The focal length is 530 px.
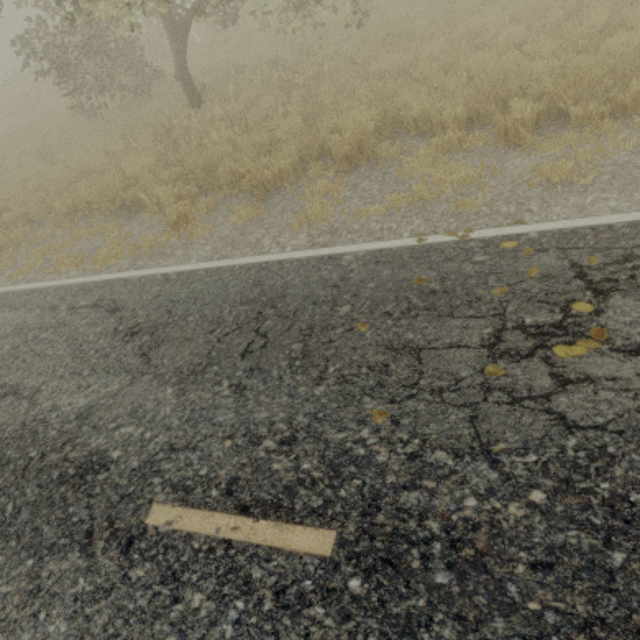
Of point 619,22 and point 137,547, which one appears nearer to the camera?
point 137,547

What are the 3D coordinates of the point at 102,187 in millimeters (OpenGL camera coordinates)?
(-4247, 2557, -9934)

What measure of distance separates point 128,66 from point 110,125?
191 cm

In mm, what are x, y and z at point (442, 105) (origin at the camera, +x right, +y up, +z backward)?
(1956, 3513, -9216)

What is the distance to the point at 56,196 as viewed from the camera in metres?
12.2

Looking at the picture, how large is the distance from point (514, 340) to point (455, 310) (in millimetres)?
632

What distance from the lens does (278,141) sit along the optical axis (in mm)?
9836

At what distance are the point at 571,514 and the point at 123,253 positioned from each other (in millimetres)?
7211

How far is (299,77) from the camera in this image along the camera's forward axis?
11.9 metres

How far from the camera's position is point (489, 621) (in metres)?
2.78

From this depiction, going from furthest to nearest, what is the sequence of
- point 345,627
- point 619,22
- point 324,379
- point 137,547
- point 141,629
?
point 619,22 > point 324,379 > point 137,547 > point 141,629 > point 345,627

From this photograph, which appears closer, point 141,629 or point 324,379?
point 141,629

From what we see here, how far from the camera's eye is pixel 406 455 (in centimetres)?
370

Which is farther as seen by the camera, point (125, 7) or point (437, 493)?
point (125, 7)

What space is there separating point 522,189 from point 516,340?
9.23 feet

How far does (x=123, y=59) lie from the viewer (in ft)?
52.2

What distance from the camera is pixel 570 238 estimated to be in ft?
17.1

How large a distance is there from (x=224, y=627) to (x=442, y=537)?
1436mm

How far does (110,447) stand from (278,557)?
2083 mm

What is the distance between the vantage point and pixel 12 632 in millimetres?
3368

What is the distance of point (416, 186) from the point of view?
685 centimetres

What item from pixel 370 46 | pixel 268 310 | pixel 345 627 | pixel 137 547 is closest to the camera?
pixel 345 627

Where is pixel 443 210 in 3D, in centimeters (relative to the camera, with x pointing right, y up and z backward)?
(144, 129, -659)
